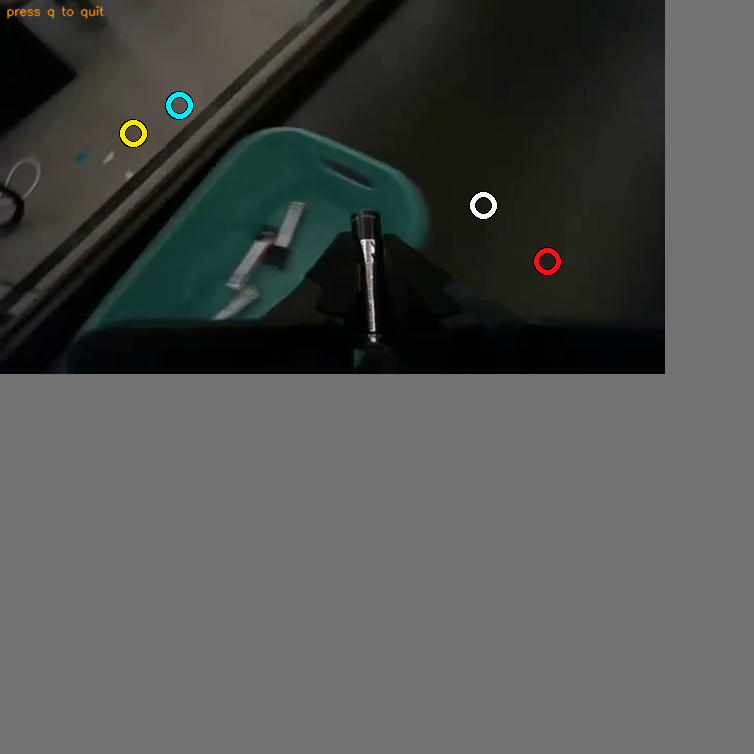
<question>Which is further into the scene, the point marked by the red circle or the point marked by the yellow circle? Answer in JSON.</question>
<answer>{"value": "point marked by the yellow circle"}</answer>
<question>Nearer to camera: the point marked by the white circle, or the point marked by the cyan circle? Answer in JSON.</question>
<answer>{"value": "point marked by the white circle"}</answer>
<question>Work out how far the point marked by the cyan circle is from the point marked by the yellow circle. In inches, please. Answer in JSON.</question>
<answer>{"value_in": 9.5}</answer>
